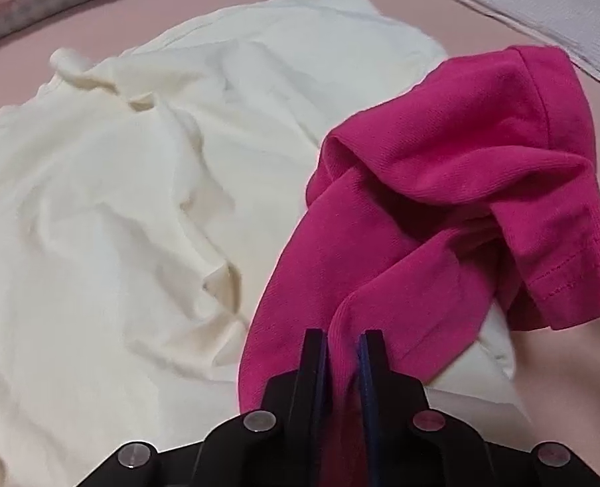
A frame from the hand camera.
[request] Distance from camera to point <167, 0>: does it exceed 9 inches? Yes or no?
[reply] Yes
[request] From where this photo was taken, how far away is point <538, 101>?
[reply] Around 3.9 inches
[request] What's the camera's distance to point <239, 172>?
[reply] Around 10.0 inches
[request] please estimate depth for point <266, 358>
[reply] Around 4.9 inches
[request] What's the straight distance from point <239, 172> over to point <81, 190>?
[reply] Around 4.5 inches
